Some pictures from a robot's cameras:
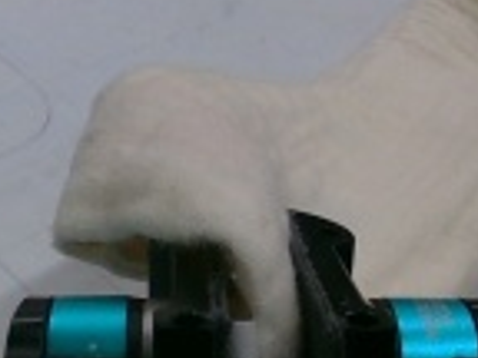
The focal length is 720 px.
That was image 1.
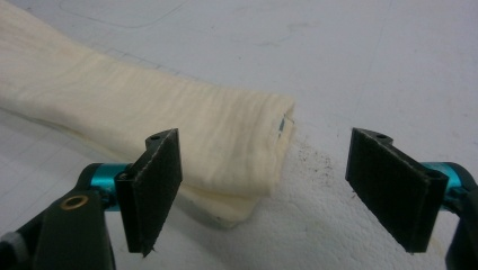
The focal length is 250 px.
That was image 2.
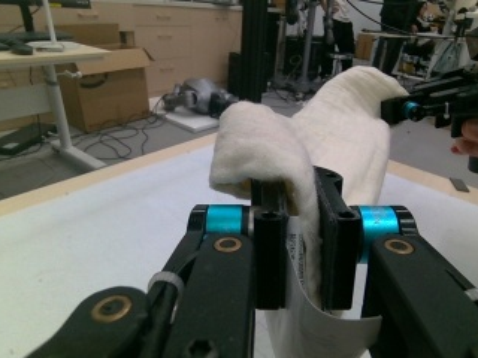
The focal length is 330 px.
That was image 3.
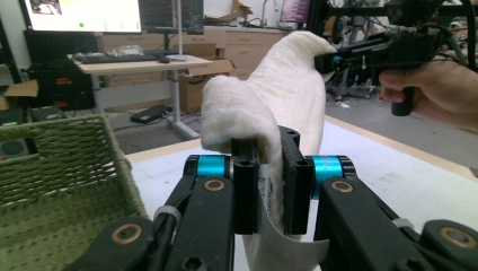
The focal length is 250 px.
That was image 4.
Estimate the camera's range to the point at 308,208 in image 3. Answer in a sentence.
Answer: Measured from the camera, the point at 308,208 in image 3 is 9.4 centimetres away.
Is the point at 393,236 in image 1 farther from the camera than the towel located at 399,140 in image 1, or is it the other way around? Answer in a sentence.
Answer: Of the point at 393,236 in image 1 and the towel located at 399,140 in image 1, the more distant from the viewpoint is the towel located at 399,140 in image 1.
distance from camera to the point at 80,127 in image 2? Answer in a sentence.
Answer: Along the camera's viewing axis, the point at 80,127 in image 2 is 15.1 centimetres out.
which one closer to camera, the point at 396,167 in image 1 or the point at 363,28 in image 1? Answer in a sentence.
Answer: Between the point at 396,167 in image 1 and the point at 363,28 in image 1, the lens is nearest to the point at 396,167 in image 1.
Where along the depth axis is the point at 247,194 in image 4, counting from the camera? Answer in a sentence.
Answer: Measured from the camera, the point at 247,194 in image 4 is 8.3 centimetres away.
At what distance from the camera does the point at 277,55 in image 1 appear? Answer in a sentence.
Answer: The point at 277,55 in image 1 sits 32.4 centimetres from the camera.
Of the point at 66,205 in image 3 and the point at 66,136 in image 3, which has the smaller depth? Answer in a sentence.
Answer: Comparing the point at 66,205 in image 3 and the point at 66,136 in image 3, the smaller distance from the camera belongs to the point at 66,205 in image 3.
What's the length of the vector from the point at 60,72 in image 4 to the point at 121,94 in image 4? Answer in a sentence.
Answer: Measured point to point, the point at 60,72 in image 4 and the point at 121,94 in image 4 are 94.2 centimetres apart.
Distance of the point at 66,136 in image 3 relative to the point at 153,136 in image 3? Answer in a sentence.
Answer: Measured in 3D, the distance from the point at 153,136 in image 3 to the point at 66,136 in image 3 is 58.6 centimetres.
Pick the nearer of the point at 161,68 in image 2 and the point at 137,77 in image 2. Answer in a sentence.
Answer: Measured from the camera, the closer of the point at 161,68 in image 2 and the point at 137,77 in image 2 is the point at 137,77 in image 2.
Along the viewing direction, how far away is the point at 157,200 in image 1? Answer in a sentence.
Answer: The distance between the lens and the point at 157,200 in image 1 is 10.7 centimetres.
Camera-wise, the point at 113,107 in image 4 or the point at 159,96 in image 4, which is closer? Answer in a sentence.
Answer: Between the point at 159,96 in image 4 and the point at 113,107 in image 4, the nearer to the camera turns out to be the point at 159,96 in image 4.
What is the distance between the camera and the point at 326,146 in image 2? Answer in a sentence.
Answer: From the lens, the point at 326,146 in image 2 is about 14.6 centimetres away.
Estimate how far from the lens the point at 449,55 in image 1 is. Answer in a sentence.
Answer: The range from the camera to the point at 449,55 in image 1 is 26.9 centimetres.
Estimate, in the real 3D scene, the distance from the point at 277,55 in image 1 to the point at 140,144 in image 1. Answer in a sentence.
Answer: The point at 277,55 in image 1 and the point at 140,144 in image 1 sit about 20.8 centimetres from each other.
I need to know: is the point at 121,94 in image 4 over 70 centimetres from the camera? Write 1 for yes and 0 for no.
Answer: 1
